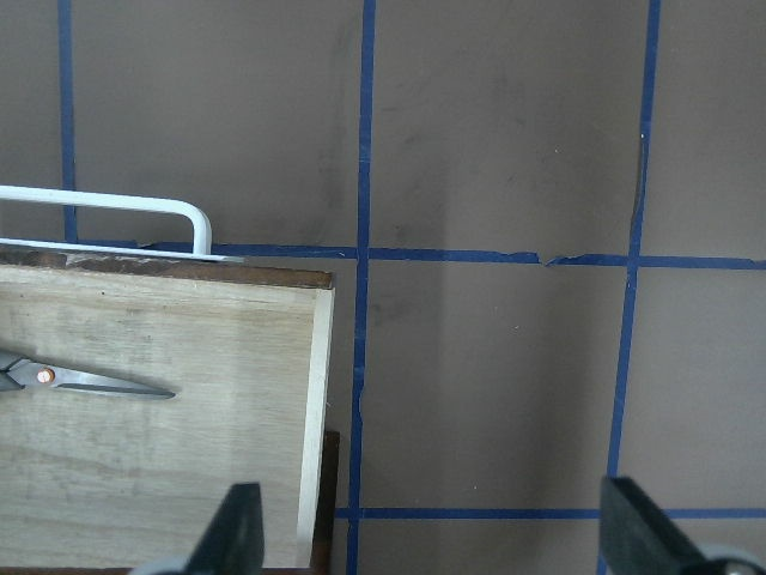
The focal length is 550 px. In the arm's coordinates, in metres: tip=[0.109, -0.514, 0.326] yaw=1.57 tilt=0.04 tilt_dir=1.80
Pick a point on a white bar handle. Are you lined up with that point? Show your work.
White bar handle: at (8, 192)
Where the gripper would land: (387, 322)
Gap right in the image ≈ -0.218 m
Gap up in the image ≈ 0.104 m
Image right, in the arm's axes = (cos(yaw), sin(yaw)) = (cos(1.57), sin(1.57)) = (0.001, 1.000)
Image up, in the arm's axes = (-sin(yaw), cos(yaw)) = (-1.000, 0.001)
Move = gap right × image right + gap up × image up = -0.218 × (0.001, 1.000) + 0.104 × (-1.000, 0.001) = (-0.104, -0.218) m
Target = tip + move = (0.109, -0.514) + (-0.104, -0.218) = (0.005, -0.732) m
Distance to move = √((-0.104)² + (-0.218)²) = 0.242 m
Lined up (within 0.02 m)? 0.242 ≥ 0.02, so no
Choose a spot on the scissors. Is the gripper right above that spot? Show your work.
Scissors: at (22, 371)
Where the gripper would land: (387, 322)
Gap right in the image ≈ -0.232 m
Gap up in the image ≈ -0.005 m
Image right, in the arm's axes = (cos(yaw), sin(yaw)) = (cos(1.57), sin(1.57)) = (0.001, 1.000)
Image up, in the arm's axes = (-sin(yaw), cos(yaw)) = (-1.000, 0.001)
Move = gap right × image right + gap up × image up = -0.232 × (0.001, 1.000) + (-0.005) × (-1.000, 0.001) = (0.005, -0.232) m
Target = tip + move = (0.109, -0.514) + (0.005, -0.232) = (0.114, -0.746) m
Distance to move = √(0.005² + (-0.232)²) = 0.232 m
Lined up (within 0.02 m)? 0.232 ≥ 0.02, so no
